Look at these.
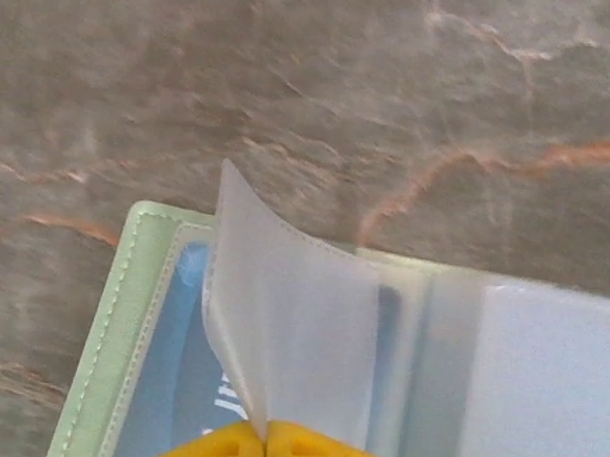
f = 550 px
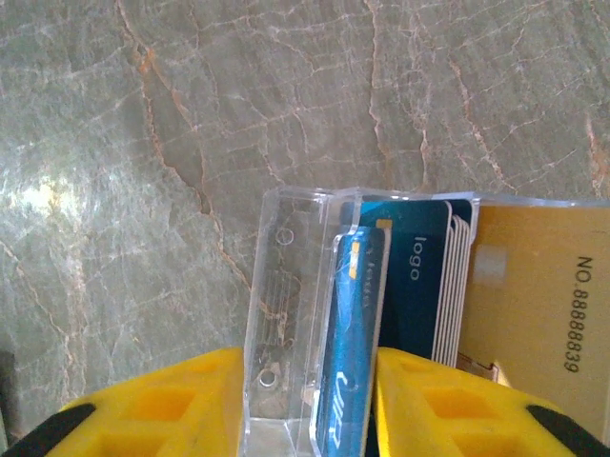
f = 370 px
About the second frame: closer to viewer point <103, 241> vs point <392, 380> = point <392, 380>
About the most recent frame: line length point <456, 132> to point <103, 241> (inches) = 6.3
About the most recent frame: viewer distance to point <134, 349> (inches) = 6.2
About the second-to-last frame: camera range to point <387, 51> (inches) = 6.0
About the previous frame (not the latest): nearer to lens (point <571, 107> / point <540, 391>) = point <540, 391>
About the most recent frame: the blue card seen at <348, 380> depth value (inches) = 3.5
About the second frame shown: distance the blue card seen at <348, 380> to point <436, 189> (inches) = 4.2
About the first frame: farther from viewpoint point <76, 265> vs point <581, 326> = point <76, 265>
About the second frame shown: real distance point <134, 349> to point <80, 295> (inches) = 1.3
